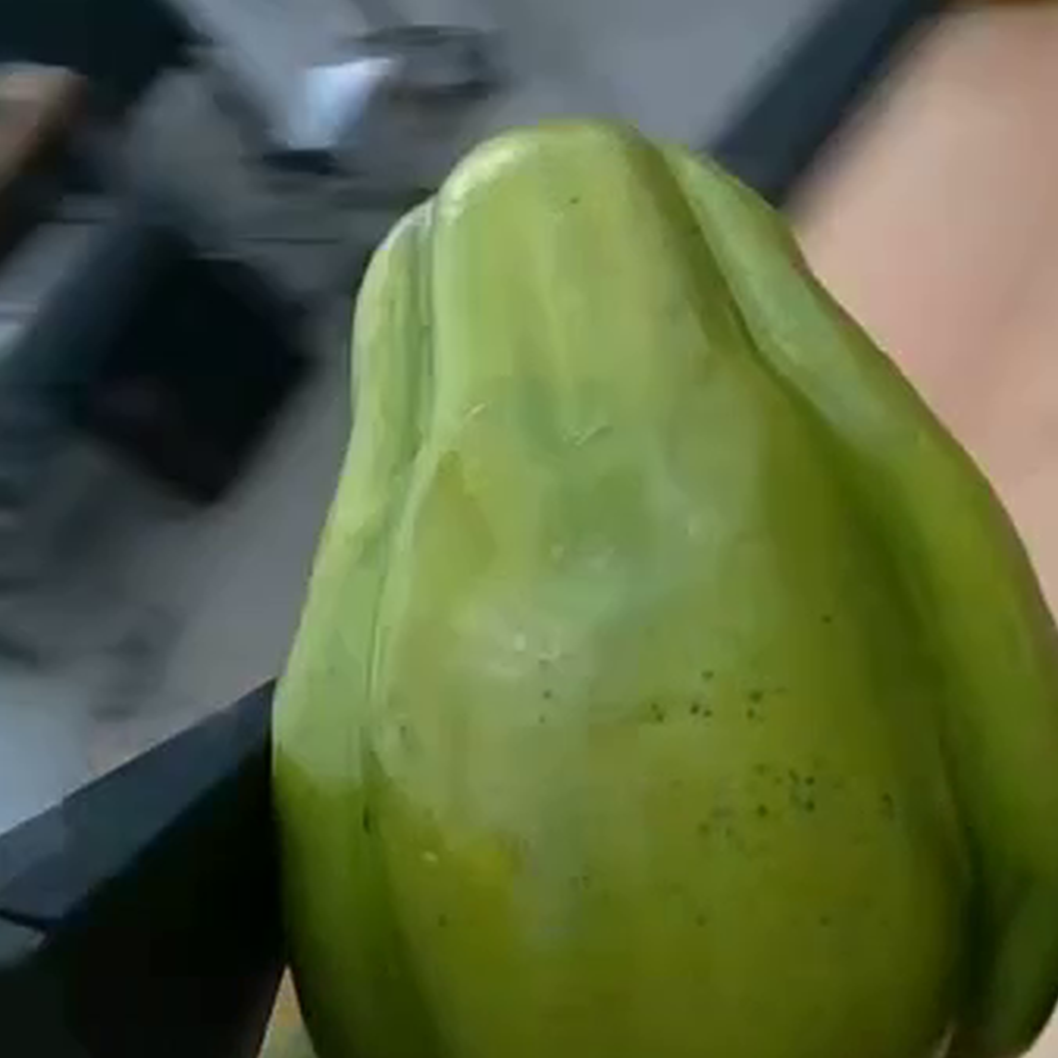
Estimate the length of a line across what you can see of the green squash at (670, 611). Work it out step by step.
True size ≈ 5.8 cm
Endpoints: (305, 611), (1050, 611)
Apparent size = 1050 - 305 = 745 px
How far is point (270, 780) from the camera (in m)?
0.09
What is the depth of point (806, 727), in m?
0.07
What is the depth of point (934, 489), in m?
0.08
